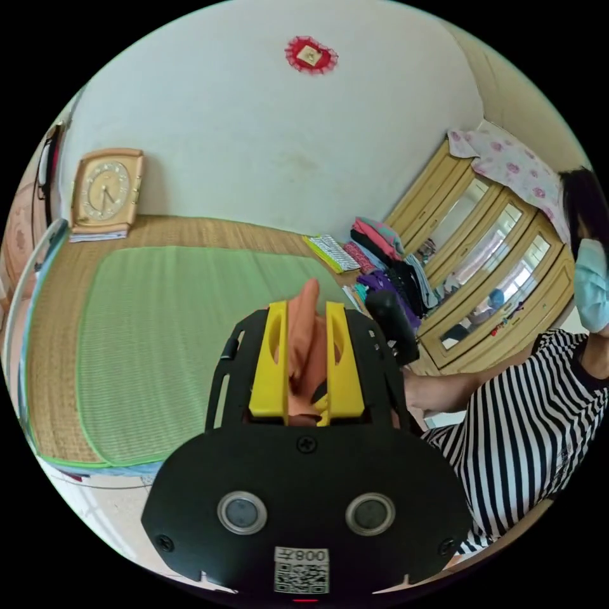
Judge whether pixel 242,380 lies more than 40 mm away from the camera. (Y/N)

Y.

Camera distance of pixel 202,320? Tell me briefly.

Measured from the camera, pixel 202,320 is 491 mm away.

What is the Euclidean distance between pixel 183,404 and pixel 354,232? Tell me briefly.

The direct distance between pixel 183,404 and pixel 354,232 works out to 1580 mm.

